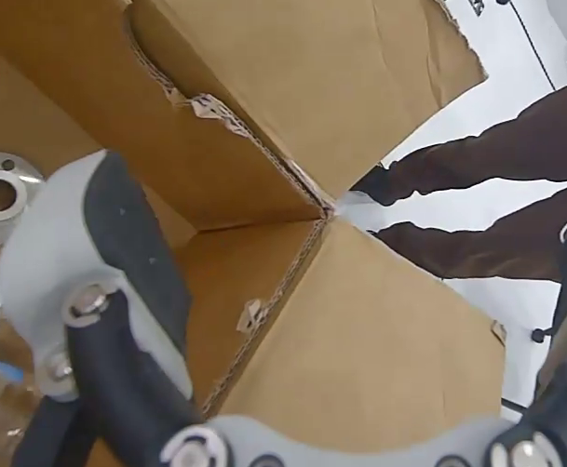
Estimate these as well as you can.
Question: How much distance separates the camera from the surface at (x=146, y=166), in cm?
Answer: The depth is 31.7 cm.

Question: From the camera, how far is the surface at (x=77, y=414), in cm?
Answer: About 8.6 cm from the camera.

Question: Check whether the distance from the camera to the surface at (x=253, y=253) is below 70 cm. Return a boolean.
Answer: True

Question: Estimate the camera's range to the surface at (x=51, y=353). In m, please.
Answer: 0.086 m, roughly.

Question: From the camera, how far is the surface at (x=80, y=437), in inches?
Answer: Looks like 3.4 in.

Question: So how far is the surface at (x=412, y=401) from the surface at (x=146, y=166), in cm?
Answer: The distance is about 22.2 cm.

